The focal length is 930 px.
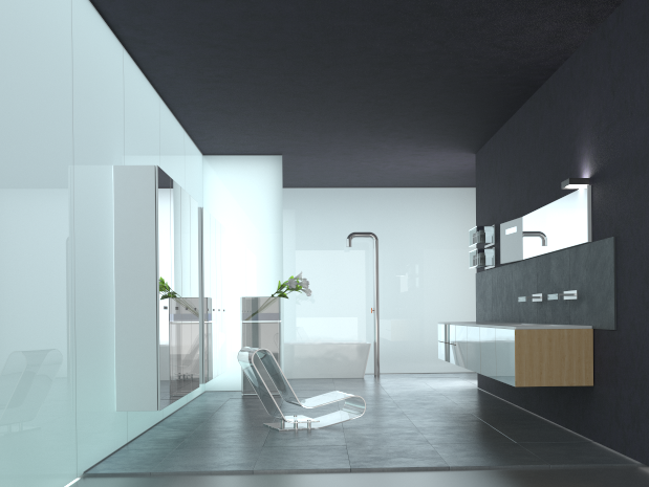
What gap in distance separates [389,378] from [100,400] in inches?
395

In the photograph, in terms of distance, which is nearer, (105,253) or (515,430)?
(105,253)

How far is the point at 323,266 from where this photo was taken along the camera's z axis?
18791mm

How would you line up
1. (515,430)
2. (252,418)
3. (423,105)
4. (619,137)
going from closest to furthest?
(619,137) → (515,430) → (252,418) → (423,105)

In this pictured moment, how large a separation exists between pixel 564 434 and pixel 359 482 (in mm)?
3166

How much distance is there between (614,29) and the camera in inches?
315

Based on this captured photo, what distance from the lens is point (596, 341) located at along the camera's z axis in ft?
27.6

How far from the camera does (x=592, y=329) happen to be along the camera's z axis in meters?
8.47

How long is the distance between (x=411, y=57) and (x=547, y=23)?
156 cm

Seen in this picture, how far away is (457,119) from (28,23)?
7271 millimetres

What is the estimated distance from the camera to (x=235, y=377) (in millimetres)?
14809

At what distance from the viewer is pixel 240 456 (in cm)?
792

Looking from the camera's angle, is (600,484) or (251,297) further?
(251,297)

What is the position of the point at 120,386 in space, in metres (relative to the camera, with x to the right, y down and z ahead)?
(-1.84, 1.29, 8.38)

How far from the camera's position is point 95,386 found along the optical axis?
766 cm

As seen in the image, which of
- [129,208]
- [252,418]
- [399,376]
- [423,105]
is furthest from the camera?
[399,376]

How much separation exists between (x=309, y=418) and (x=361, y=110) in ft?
13.4

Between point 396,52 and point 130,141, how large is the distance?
9.07 ft

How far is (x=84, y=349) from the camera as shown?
7.33 m

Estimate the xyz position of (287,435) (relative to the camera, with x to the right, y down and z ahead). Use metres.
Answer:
(-0.37, 1.93, 9.25)

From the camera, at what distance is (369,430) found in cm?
950

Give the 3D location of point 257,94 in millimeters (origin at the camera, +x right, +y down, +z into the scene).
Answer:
(-776, -1725, 11066)

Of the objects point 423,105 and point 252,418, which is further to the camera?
point 423,105
